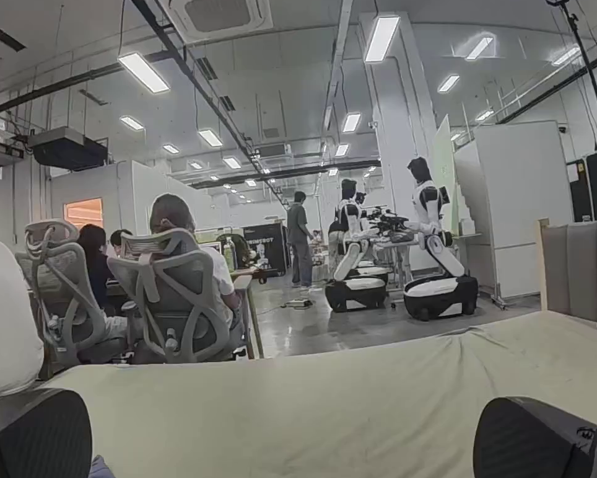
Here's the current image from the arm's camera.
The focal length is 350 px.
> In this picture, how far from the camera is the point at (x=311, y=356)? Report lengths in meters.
1.229 m.
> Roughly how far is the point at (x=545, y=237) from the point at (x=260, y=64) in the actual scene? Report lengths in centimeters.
706.0 cm.
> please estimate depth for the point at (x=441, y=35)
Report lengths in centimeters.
621.1 cm.
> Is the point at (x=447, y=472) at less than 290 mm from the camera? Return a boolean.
False
